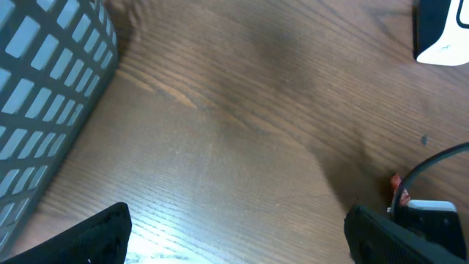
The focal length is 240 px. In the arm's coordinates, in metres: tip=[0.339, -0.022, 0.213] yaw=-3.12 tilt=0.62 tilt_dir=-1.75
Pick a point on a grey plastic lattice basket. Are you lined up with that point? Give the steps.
Grey plastic lattice basket: pixel (59, 39)
Spot straight below the gripper: (210, 183)
Gap right in the picture ≈ -0.129 m
Gap up in the picture ≈ 0.119 m
Picture right, in the arm's axes = (cos(yaw), sin(yaw)) = (cos(-3.12), sin(-3.12)) = (-1.000, -0.022)
Picture up, in the arm's axes = (-sin(yaw), cos(yaw)) = (0.022, -1.000)
Move = gap right × picture right + gap up × picture up = -0.129 × (-1.000, -0.022) + 0.119 × (0.022, -1.000) = (0.132, -0.116) m
Goal = tip + move = (0.339, -0.022) + (0.132, -0.116) = (0.471, -0.138) m
Distance to move = √(0.132² + (-0.116)²) = 0.176 m
Lined up (within 0.02 m)? 0.176 ≥ 0.02, so no
